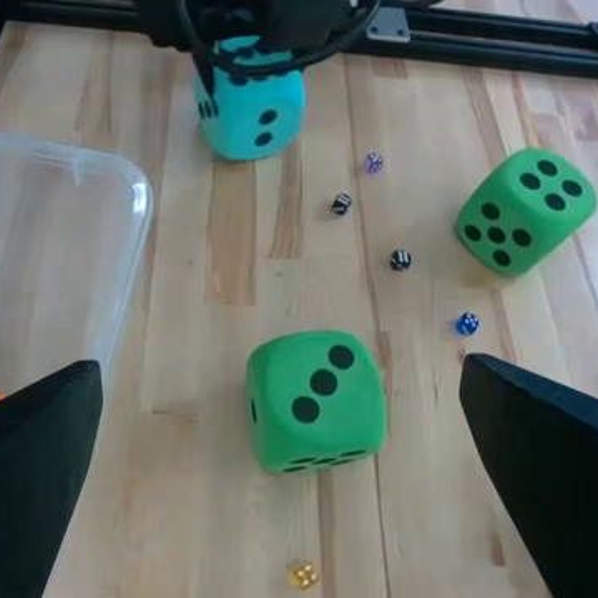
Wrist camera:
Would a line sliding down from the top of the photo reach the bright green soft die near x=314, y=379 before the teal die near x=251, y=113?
No.
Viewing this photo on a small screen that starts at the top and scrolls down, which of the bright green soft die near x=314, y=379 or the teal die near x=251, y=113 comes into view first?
The teal die.
